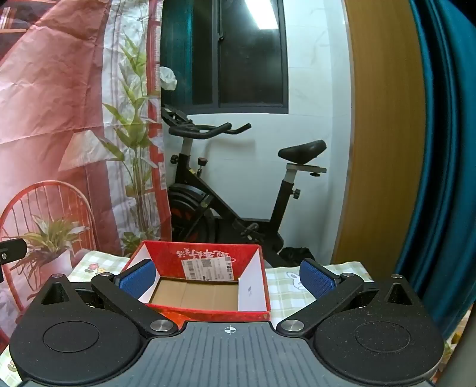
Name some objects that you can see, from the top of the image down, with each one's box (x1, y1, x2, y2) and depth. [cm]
- white plastic bag: [160, 66, 177, 90], 137.7 cm
- black exercise bike: [162, 105, 327, 267], 126.3 cm
- red cardboard box: [123, 241, 270, 327], 58.7 cm
- black bag: [279, 247, 315, 267], 138.7 cm

